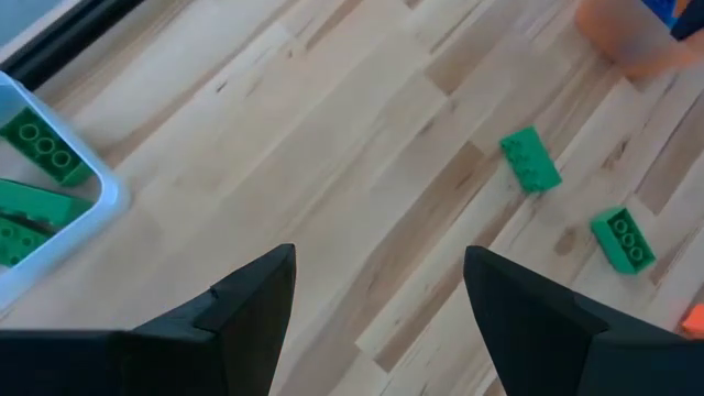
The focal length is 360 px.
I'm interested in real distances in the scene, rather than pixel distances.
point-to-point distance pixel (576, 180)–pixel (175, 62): 0.43 metres
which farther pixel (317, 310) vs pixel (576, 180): pixel (576, 180)
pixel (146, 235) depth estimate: 0.31 metres
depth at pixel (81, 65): 0.32 metres
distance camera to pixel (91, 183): 0.31 metres
